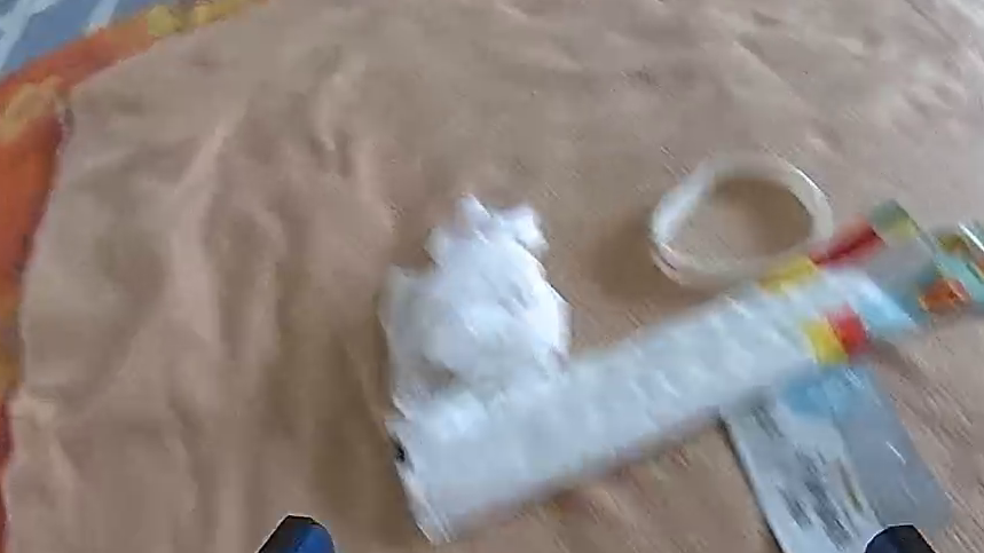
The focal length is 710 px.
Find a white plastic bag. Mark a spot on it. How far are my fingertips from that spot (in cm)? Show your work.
Where the fingertips would meet: at (591, 521), depth ≈ 13.1 cm
White plastic bag: at (482, 318), depth ≈ 21.2 cm
Forward = object depth - fingertip depth = 21.2 - 13.1 = 8.1 cm
Right of the fingertips ≈ -3.3 cm
Down from the fingertips ≈ -4.0 cm
Straight-line distance = sqrt(forward^2 + right^2 + down^2) = sqrt(8.1^2 + (-3.3)^2 + (-4.0)^2) = 9.6 cm
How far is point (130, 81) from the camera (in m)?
0.330
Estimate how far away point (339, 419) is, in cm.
22.3
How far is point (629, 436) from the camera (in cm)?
21.1
